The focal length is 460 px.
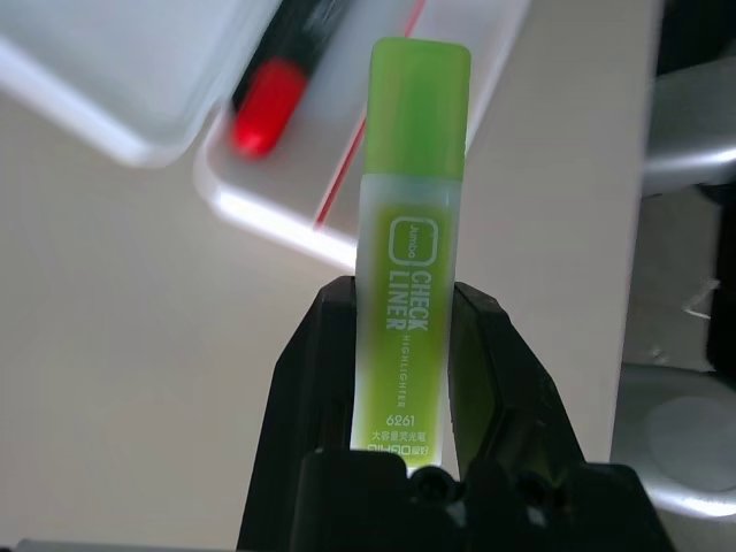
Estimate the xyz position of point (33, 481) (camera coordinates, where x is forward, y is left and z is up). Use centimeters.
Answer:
(15.5, 11.4, -7.0)

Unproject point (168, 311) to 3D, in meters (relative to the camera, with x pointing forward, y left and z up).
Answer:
(0.167, 0.072, -0.013)

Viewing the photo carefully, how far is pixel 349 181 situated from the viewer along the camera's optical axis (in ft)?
0.558

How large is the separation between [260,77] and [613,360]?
0.536 feet

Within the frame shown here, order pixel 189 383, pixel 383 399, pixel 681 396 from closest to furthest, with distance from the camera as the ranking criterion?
pixel 383 399 < pixel 189 383 < pixel 681 396

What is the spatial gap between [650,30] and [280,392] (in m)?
0.211

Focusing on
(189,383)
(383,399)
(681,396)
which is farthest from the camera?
(681,396)

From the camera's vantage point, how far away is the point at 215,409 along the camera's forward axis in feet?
0.525

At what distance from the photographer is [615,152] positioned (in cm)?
17.8

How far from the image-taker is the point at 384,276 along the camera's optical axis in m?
0.103

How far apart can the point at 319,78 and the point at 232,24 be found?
3.6 centimetres

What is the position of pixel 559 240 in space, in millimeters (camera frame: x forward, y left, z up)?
(171, -73, 14)

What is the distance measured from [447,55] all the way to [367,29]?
0.326 feet

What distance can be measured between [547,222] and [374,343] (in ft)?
0.336

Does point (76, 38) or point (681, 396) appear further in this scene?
point (681, 396)

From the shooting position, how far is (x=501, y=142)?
179 mm

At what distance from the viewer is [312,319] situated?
9.4 centimetres

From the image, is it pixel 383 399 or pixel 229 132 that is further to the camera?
pixel 229 132

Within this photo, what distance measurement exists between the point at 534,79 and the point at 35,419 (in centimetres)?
22.7

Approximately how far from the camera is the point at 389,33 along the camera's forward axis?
18.5cm

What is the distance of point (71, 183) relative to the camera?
0.576ft

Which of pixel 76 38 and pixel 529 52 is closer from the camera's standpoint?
pixel 76 38

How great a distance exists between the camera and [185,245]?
171 millimetres
